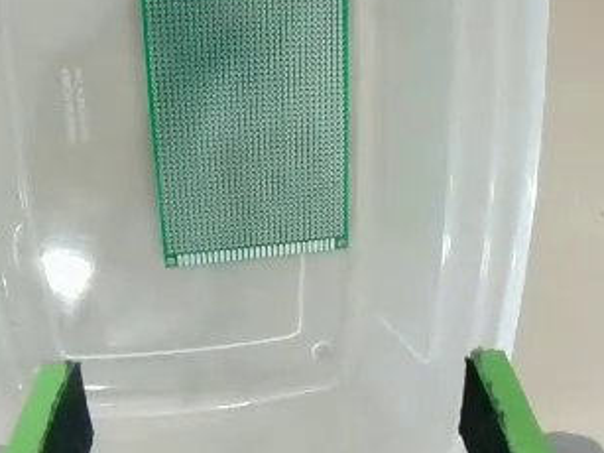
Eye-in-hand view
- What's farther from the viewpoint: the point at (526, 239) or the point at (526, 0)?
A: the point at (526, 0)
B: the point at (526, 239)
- B
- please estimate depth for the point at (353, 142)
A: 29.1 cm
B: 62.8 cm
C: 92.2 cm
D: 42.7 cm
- A
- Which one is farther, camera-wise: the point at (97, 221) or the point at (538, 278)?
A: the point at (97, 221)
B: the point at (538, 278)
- B
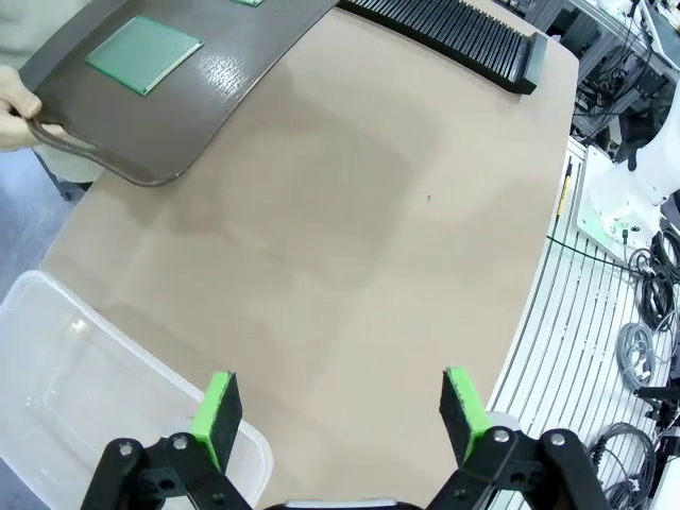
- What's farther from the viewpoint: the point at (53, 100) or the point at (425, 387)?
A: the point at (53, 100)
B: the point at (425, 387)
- B
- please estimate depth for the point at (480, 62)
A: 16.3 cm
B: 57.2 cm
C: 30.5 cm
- B
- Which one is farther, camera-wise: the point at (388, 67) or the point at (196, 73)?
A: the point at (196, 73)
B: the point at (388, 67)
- B
